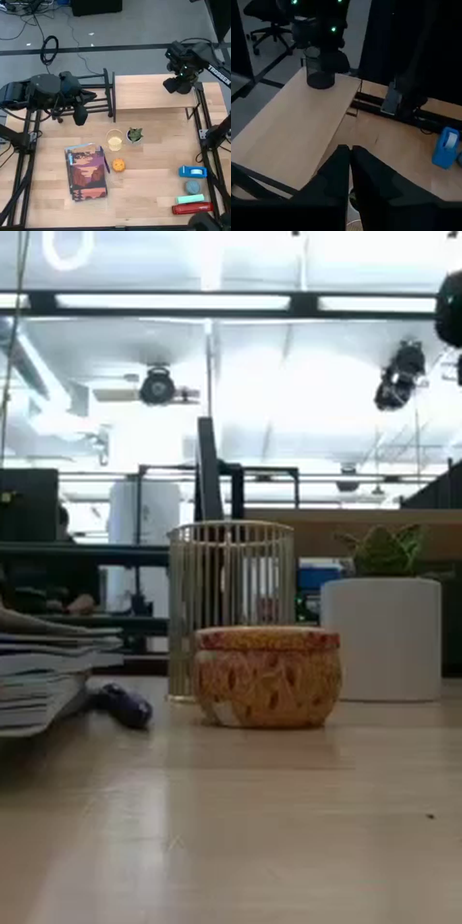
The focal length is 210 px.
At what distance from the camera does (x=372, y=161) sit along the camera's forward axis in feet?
0.280

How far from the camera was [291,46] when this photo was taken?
2.543 metres

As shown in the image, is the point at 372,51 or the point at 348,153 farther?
the point at 372,51

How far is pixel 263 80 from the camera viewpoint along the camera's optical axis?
2.037 meters

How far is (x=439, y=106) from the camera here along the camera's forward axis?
2.645ft

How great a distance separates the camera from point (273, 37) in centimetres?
260.6

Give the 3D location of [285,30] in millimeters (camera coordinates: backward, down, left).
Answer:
(-2558, -1054, 765)

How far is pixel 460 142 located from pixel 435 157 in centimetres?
13.9

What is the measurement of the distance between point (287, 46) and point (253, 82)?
732 mm

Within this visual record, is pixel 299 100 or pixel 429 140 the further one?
pixel 429 140

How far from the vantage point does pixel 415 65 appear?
1.927 ft

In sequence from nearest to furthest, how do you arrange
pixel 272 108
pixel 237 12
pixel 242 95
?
1. pixel 272 108
2. pixel 237 12
3. pixel 242 95

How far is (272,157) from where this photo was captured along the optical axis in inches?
16.18

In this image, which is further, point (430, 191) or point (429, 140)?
point (429, 140)

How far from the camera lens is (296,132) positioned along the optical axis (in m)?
0.466

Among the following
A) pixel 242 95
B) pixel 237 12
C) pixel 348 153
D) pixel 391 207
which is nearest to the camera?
pixel 391 207

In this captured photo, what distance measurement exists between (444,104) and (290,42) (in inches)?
89.29

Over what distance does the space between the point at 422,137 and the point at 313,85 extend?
38.1cm

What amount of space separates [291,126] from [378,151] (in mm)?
283

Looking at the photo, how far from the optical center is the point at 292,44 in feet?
8.438

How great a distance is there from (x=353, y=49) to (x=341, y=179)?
8.584 feet

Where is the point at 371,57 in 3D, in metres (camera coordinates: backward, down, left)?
(-0.967, -0.263, -0.111)

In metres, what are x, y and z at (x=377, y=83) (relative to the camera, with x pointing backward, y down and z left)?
(-0.892, -0.134, -0.126)
